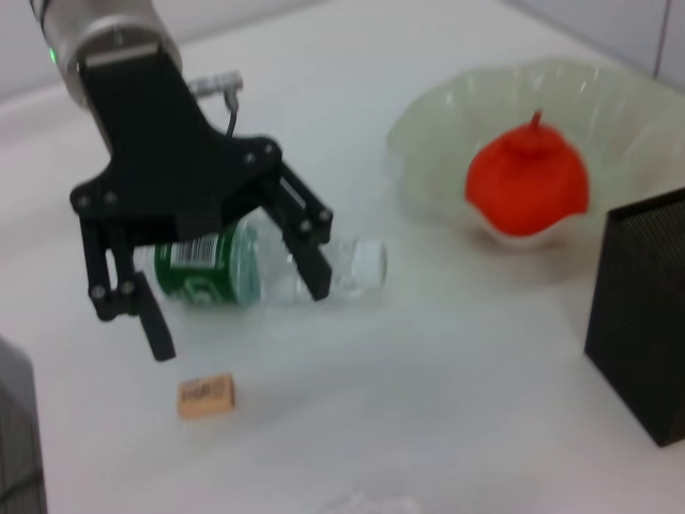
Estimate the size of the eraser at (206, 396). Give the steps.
Actual size ≈ 3.4 cm
Edge pixels: (177, 402), (233, 392)
Apparent size = sqrt((233 - 177)^2 + (402 - 392)^2) = 57 px
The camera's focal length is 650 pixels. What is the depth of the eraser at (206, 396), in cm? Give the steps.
Distance from the camera = focal length * actual size / apparent size = 650 * 3.4 / 57 = 38.8 cm
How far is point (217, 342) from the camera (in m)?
0.437
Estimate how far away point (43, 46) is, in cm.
75.6
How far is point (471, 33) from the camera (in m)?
0.725
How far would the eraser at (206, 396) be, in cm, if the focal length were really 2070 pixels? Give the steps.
Distance from the camera = focal length * actual size / apparent size = 2070 * 3.4 / 57 = 123.5 cm
